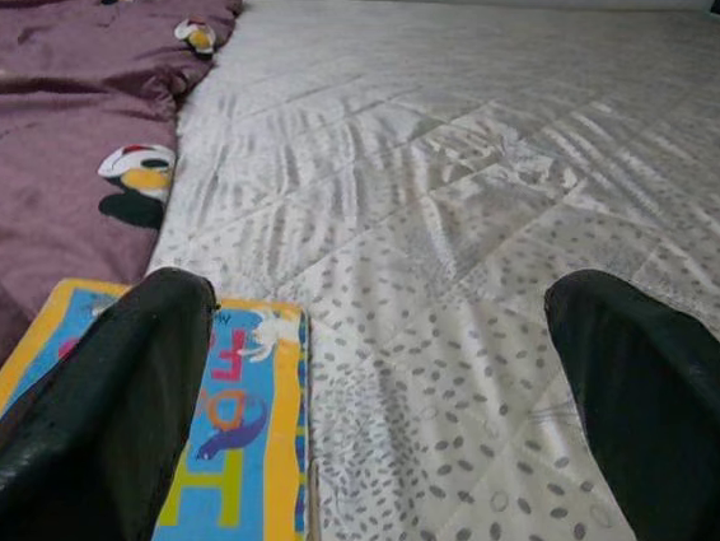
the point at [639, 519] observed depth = 7.9 cm.
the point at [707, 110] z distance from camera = 77.7 cm.
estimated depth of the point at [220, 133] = 61.0 cm.
